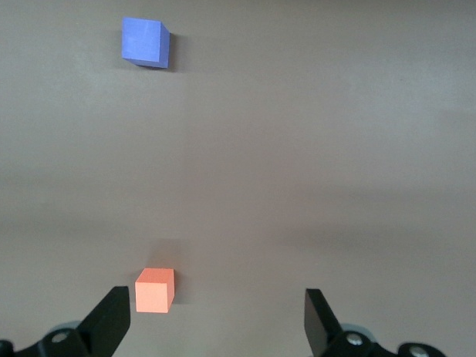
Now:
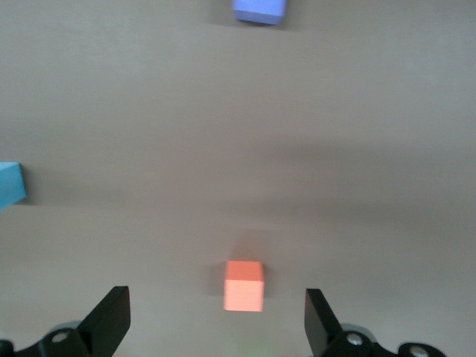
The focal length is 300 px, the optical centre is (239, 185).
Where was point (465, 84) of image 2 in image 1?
[327, 111]
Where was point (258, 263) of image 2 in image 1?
[170, 269]
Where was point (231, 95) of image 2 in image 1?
[136, 124]
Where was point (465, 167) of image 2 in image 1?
[341, 180]
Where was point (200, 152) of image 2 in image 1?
[114, 171]
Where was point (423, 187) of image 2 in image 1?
[308, 198]
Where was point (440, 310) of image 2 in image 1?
[344, 313]
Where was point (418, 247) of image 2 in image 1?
[313, 253]
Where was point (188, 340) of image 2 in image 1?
hidden
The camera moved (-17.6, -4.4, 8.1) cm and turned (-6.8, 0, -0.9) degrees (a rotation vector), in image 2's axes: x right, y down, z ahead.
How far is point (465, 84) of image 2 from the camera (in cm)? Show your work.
Match in image 1: (327, 111)
Lens distortion: small
Without the rotation = (327, 111) rotated by (6.8, 0, 0.9) degrees = (332, 73)
Parallax in x = 332 - 465 = -133 px
Pixels from centre = 332 - 239 = 93 px
Depth = (focal length · move right - pixels from centre · move ahead) / parallax = (300 · (-17.6) - 93 · 8.1) / (-133) = (-5280 - 753.3) / (-133) = -6033.3 / (-133) = 45.4 cm
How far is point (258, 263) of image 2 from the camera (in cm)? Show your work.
Match in image 1: (170, 269)
Lens distortion: small
Without the rotation = (170, 269) rotated by (6.8, 0, 0.9) degrees = (171, 231)
Parallax in x = 171 - 258 = -87 px
Pixels from centre = 171 - 239 = -68 px
Depth = (focal length · move right - pixels from centre · move ahead) / parallax = (300 · (-17.6) - (-68) · 8.1) / (-87) = (-5280 - (-550.8)) / (-87) = -4729.2 / (-87) = 54.4 cm
